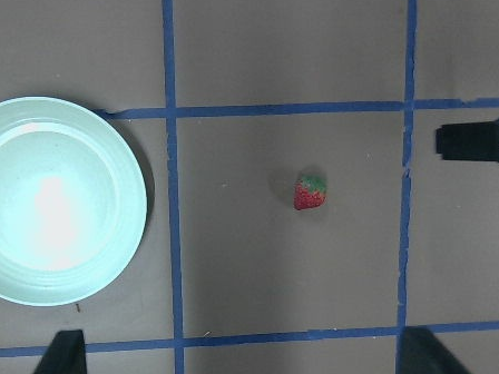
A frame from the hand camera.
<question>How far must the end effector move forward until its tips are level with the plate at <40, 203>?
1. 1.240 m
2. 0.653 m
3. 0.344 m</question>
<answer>3. 0.344 m</answer>
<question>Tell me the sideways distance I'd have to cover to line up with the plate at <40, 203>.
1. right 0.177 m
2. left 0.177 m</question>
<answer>2. left 0.177 m</answer>
